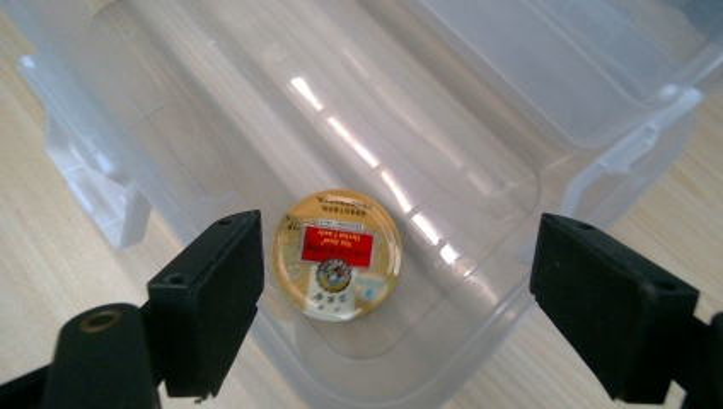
The round gold candy tin has a width of 67mm.
